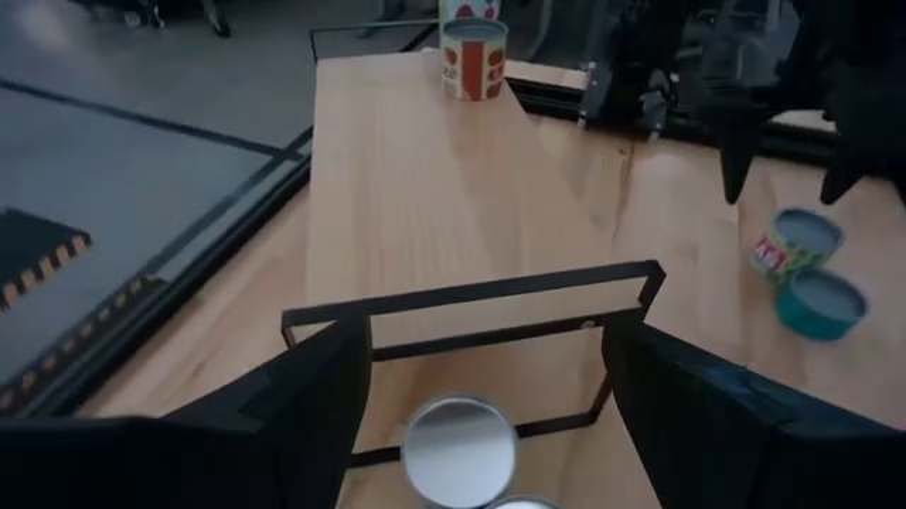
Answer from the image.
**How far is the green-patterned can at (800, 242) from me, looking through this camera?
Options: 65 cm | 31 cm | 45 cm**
45 cm

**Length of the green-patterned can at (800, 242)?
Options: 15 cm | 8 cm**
8 cm

